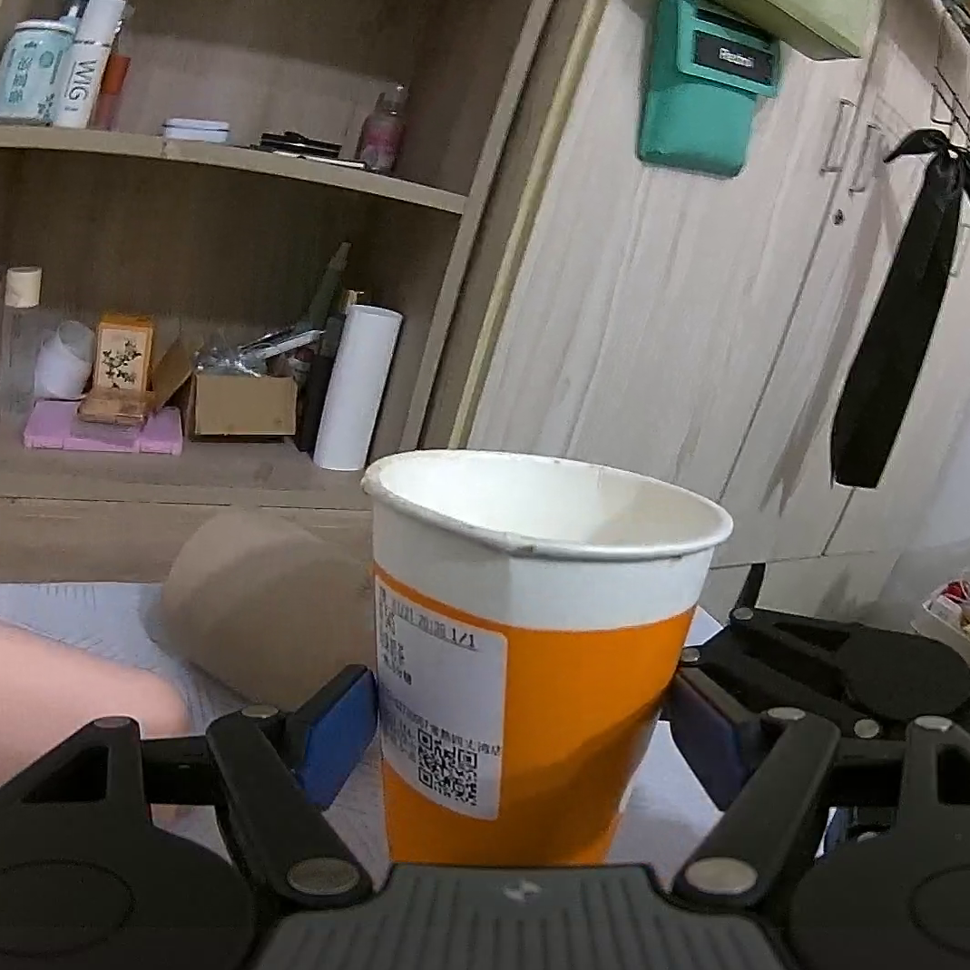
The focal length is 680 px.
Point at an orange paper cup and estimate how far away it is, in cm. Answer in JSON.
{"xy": [536, 590], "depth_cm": 10.4}
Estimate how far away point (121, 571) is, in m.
0.557
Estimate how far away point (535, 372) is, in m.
0.625
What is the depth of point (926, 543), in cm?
125.6
